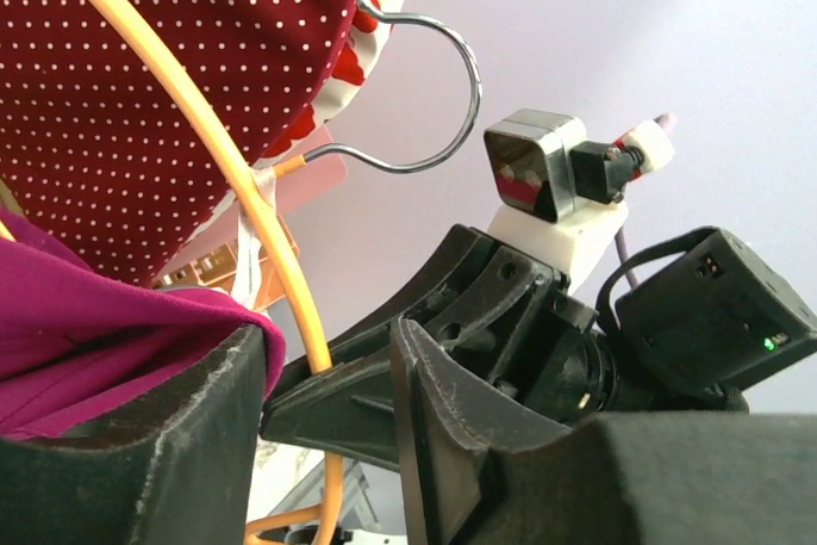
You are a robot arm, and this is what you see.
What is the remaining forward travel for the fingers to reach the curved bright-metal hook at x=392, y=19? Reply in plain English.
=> 252mm ahead.
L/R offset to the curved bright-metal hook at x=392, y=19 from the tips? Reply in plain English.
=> I'd say 32mm to the right.
